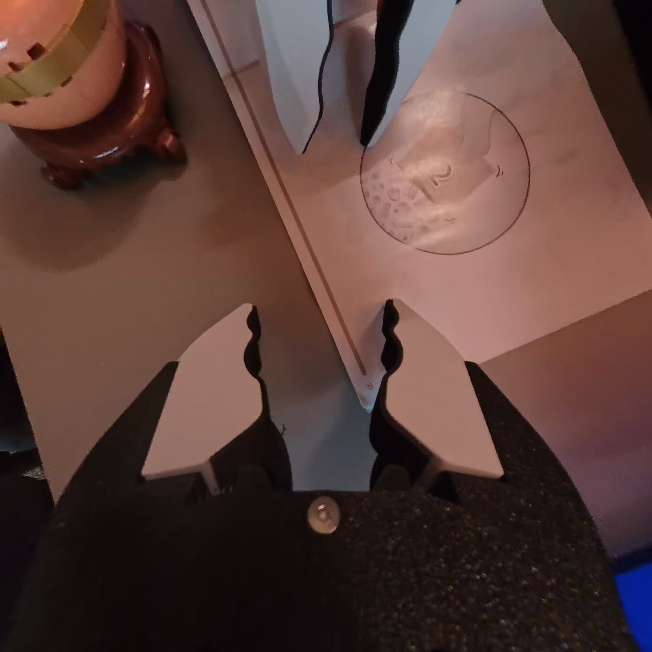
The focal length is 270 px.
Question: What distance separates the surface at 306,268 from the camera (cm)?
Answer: 14.7

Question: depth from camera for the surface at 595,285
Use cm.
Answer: 14.2

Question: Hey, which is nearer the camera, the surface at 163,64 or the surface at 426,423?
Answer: surface at 426,423

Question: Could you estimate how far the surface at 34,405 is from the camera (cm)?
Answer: 14.8

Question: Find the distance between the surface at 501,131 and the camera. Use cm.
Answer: 14.6

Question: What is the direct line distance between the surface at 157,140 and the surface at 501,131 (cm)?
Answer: 17.9

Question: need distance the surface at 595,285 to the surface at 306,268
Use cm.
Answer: 15.1

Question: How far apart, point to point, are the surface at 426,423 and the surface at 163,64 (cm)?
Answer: 22.3

